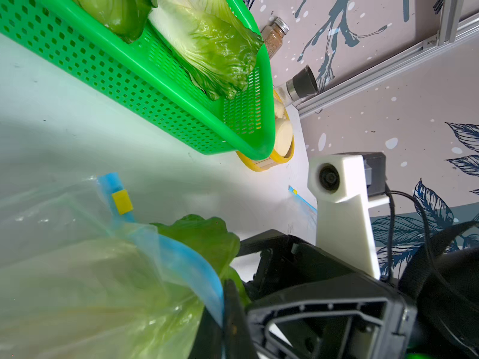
[request] How far from the tips of my gripper is the green basket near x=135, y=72? I need it in inches. Digits only.
[reply] 5.9
